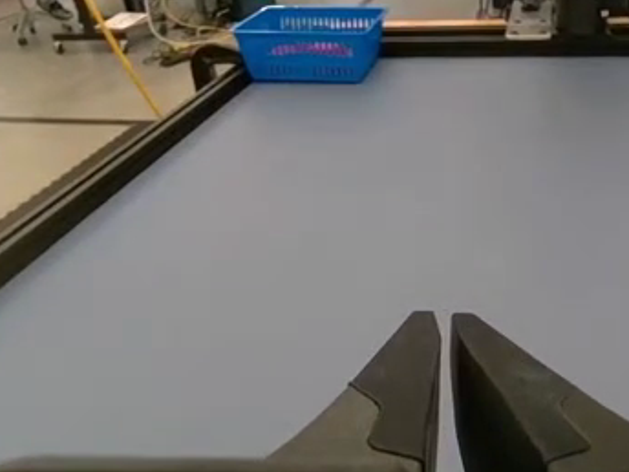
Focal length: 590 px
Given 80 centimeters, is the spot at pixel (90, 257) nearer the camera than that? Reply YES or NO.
YES
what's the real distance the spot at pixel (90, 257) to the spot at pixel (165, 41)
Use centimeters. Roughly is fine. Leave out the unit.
408
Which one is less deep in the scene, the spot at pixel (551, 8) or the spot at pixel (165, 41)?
spot at pixel (551, 8)
